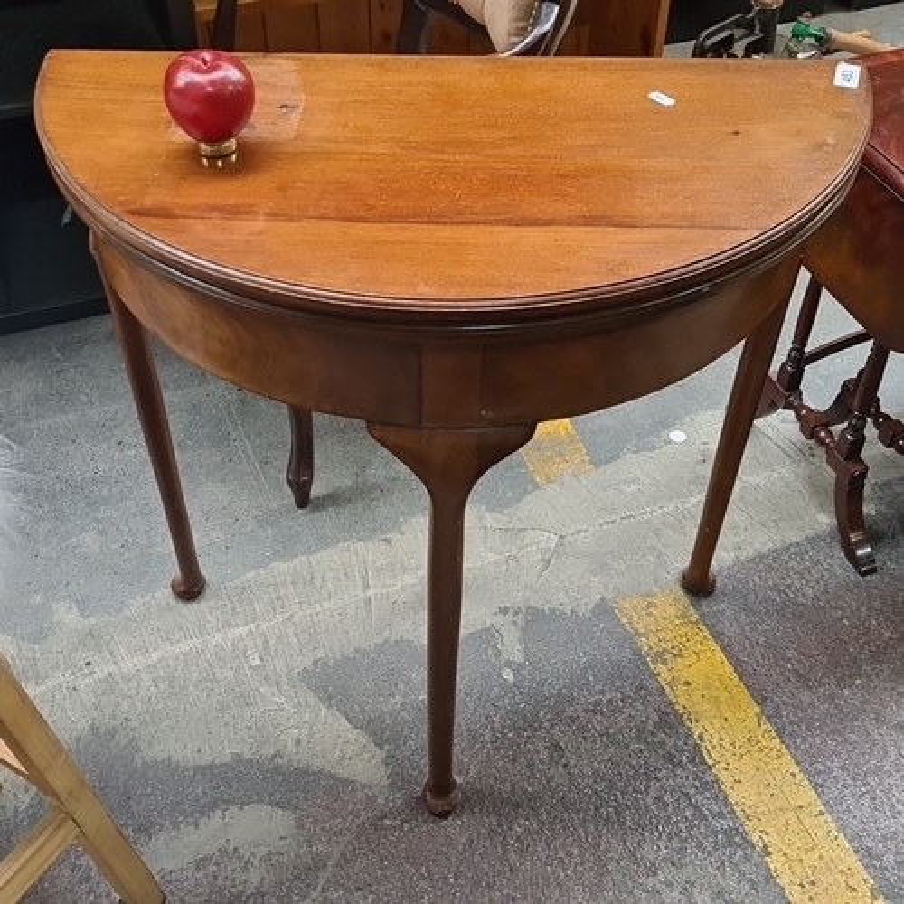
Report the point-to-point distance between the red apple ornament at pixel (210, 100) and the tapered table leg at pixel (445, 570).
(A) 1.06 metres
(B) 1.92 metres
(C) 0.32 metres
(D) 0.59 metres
D
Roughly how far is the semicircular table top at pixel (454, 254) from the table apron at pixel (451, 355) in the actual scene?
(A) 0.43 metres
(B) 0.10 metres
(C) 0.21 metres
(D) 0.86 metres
B
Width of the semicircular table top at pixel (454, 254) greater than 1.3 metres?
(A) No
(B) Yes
A
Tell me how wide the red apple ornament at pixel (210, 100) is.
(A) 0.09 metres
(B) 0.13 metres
A
